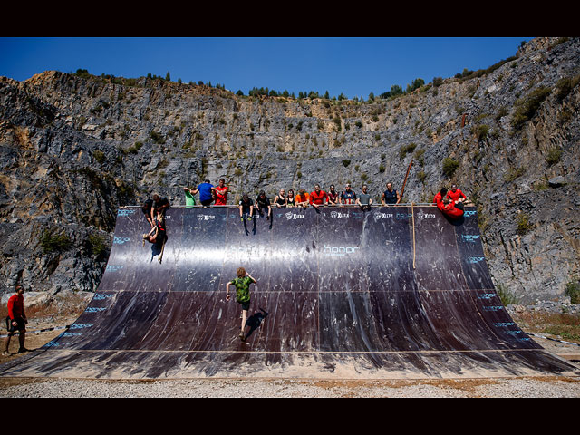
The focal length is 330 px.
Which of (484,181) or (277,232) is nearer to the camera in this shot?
(277,232)

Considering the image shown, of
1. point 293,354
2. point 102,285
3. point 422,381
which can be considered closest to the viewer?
point 422,381

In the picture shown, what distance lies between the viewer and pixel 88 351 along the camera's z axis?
632 cm

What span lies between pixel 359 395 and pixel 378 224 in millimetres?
4599

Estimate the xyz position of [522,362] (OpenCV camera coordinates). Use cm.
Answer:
(400, 249, 571)

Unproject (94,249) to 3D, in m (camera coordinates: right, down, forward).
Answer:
(-9.58, 1.58, 16.28)

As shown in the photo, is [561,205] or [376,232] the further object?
[561,205]

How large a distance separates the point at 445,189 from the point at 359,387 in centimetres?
558

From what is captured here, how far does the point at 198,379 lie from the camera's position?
5188 millimetres

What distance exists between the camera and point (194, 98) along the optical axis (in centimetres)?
4312

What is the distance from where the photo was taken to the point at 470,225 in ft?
27.1

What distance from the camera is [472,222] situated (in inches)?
325

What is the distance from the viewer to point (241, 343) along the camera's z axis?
6.43 metres

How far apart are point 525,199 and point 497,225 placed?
142 cm

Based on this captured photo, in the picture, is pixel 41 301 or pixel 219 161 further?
pixel 219 161

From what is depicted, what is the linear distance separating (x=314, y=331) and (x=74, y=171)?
20466 mm

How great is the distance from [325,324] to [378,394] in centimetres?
236

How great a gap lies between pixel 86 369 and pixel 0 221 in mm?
14391

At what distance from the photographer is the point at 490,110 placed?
66.8ft

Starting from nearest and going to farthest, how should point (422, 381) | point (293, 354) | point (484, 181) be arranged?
point (422, 381) < point (293, 354) < point (484, 181)

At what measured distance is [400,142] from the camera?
1303 inches

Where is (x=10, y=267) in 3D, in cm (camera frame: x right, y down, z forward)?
(-1158, 208, 1374)

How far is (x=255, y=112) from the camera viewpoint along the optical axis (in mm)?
43594
